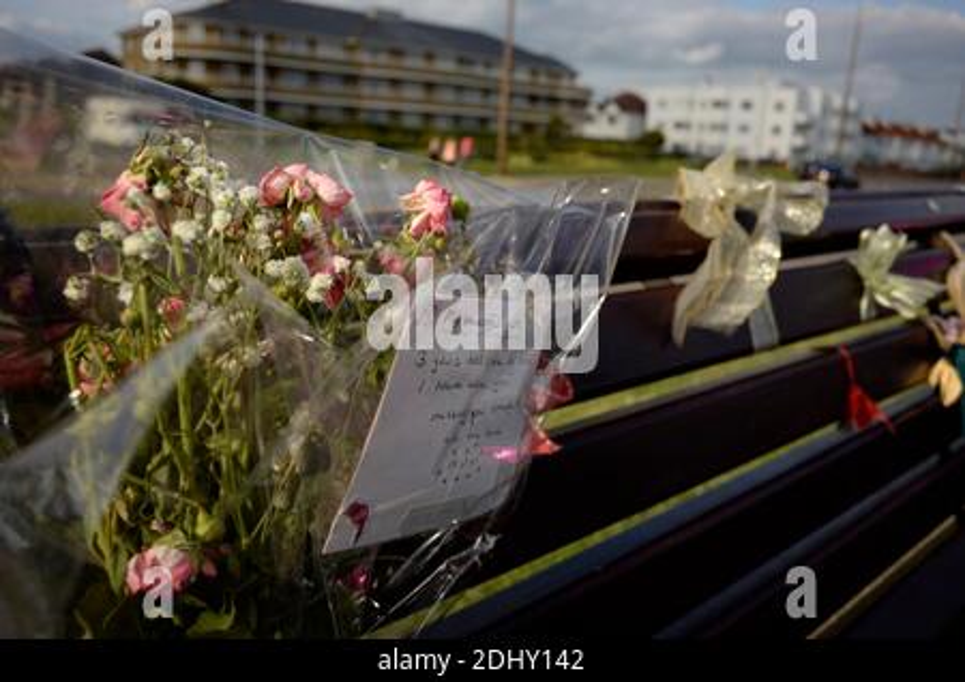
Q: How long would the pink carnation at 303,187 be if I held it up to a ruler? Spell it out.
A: five centimetres
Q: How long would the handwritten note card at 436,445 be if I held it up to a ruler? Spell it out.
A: seventeen centimetres
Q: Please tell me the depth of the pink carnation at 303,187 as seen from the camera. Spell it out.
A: eighty-four centimetres
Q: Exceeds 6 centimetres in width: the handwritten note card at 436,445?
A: yep
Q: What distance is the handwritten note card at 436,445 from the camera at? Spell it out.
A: eighty-eight centimetres
